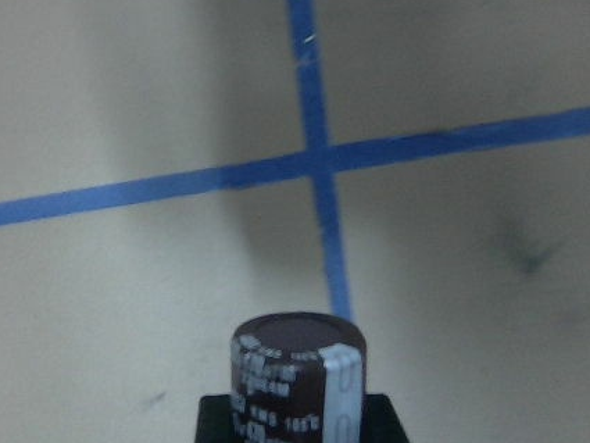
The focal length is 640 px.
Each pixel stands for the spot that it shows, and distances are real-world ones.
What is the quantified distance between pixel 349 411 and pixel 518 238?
14.6 centimetres

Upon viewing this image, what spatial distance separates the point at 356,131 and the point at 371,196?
0.03 metres

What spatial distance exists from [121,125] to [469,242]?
0.14 meters

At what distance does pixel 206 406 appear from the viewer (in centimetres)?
15.3

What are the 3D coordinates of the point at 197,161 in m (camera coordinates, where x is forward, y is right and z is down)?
(0.251, -0.038, -0.024)

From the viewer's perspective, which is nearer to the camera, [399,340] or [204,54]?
[204,54]

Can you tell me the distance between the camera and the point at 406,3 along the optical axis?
0.24m

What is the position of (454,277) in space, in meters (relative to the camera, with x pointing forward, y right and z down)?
(0.263, 0.063, 0.022)

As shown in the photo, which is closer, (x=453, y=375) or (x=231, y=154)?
(x=231, y=154)

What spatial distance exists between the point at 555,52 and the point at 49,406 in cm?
24.9

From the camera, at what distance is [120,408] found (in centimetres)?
27.2

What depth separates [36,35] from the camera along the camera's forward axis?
240mm

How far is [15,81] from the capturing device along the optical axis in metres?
0.24

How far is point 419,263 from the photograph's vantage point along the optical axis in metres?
0.26

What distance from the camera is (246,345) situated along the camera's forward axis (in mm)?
143

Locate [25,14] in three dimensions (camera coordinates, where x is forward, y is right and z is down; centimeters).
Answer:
(23.8, -10.4, -8.0)

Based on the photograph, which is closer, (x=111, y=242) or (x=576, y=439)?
(x=111, y=242)

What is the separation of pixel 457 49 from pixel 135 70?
12.3 centimetres

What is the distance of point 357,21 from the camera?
0.24 meters

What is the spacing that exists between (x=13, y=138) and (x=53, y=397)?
111 millimetres

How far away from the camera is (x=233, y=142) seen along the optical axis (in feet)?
0.82
